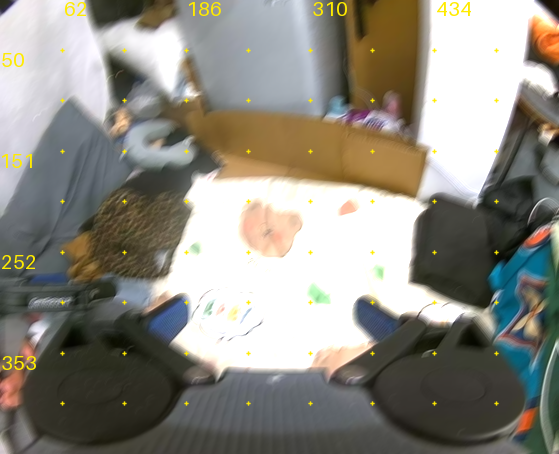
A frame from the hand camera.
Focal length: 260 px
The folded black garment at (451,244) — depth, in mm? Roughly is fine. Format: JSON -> {"estimate_mm": 587}
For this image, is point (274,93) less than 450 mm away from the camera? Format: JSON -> {"estimate": false}
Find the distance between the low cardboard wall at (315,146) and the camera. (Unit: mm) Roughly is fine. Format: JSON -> {"estimate_mm": 778}
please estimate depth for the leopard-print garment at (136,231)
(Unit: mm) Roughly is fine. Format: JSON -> {"estimate_mm": 717}
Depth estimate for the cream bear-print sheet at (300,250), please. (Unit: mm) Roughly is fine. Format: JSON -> {"estimate_mm": 706}
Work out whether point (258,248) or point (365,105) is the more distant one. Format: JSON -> {"estimate": "point (365,105)"}
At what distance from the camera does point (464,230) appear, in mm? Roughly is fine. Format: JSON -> {"estimate_mm": 596}
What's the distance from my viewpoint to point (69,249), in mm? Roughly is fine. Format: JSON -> {"estimate_mm": 651}
